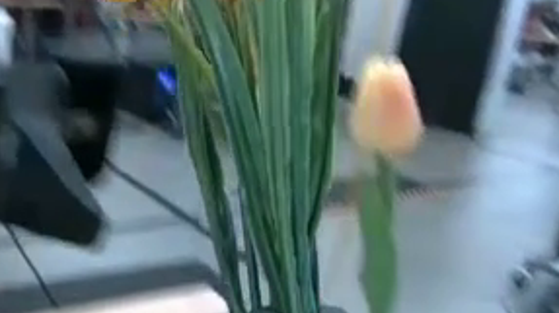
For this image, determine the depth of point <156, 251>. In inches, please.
roughly 112.9 in

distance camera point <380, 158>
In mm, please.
roughly 328 mm

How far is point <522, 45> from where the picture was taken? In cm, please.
roughly 588.4 cm

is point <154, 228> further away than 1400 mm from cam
yes

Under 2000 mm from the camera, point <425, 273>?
no

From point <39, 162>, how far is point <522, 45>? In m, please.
roughly 6.189 m

